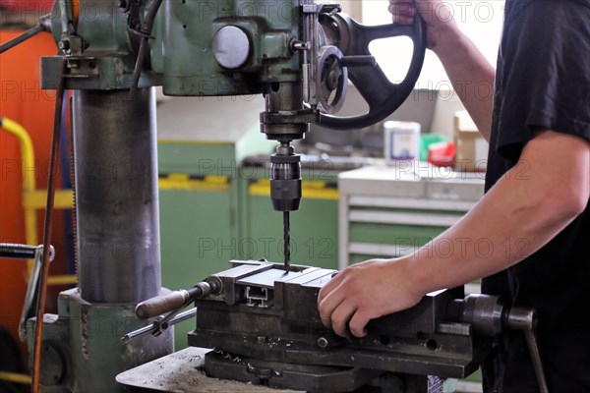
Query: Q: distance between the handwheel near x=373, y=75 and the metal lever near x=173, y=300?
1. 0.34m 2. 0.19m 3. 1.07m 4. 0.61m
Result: 4
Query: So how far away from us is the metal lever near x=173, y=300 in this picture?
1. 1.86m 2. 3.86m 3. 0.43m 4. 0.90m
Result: 1
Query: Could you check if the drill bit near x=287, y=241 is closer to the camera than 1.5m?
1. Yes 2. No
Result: 2
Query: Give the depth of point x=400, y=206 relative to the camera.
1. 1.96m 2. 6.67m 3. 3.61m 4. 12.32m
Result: 3
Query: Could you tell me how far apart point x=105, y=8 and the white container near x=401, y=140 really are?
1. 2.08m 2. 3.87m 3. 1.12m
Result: 1
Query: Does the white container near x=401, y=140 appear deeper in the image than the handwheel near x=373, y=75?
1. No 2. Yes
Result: 2
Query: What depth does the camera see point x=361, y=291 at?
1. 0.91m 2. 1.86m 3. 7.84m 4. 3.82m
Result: 2
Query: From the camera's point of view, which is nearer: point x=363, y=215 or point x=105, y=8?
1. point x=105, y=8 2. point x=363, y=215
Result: 1
